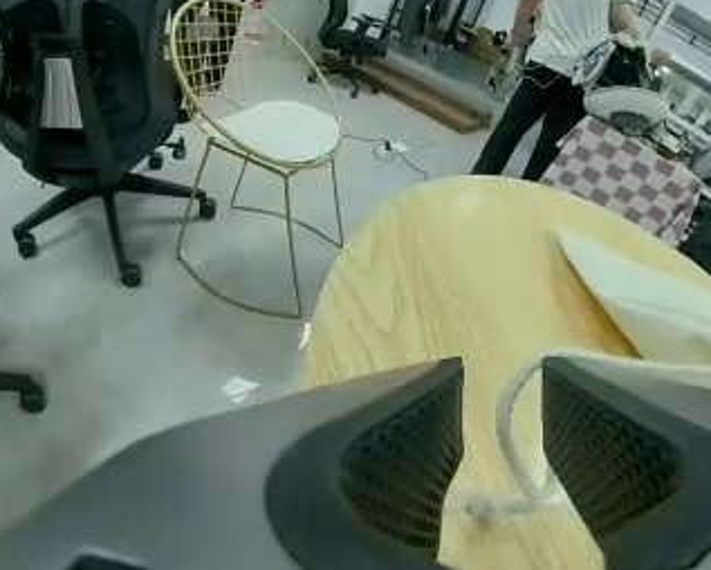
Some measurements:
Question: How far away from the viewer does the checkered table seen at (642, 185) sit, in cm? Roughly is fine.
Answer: Estimated at 105 centimeters.

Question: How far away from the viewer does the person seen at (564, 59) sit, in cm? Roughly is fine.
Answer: Estimated at 117 centimeters.

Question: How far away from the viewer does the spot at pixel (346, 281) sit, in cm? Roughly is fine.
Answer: Estimated at 23 centimeters.

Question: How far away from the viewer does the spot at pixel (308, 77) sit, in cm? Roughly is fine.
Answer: Estimated at 266 centimeters.

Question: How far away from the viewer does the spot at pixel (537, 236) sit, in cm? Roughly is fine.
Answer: Estimated at 31 centimeters.

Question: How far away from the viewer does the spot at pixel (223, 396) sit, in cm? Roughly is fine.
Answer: Estimated at 93 centimeters.

